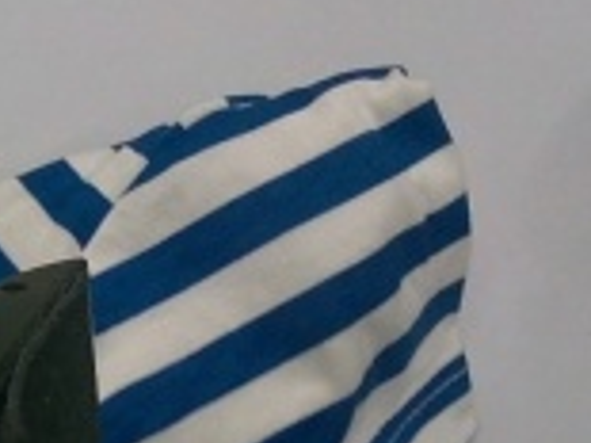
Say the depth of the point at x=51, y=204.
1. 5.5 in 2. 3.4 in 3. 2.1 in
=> 1
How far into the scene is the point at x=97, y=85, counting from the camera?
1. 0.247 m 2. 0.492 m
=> 1
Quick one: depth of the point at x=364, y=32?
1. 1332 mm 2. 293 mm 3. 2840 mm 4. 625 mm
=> 2
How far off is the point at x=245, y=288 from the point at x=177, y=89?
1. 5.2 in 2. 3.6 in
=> 1
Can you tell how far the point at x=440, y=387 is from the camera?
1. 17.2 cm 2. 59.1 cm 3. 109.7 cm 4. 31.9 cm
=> 1
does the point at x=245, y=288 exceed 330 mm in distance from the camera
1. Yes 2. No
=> 2
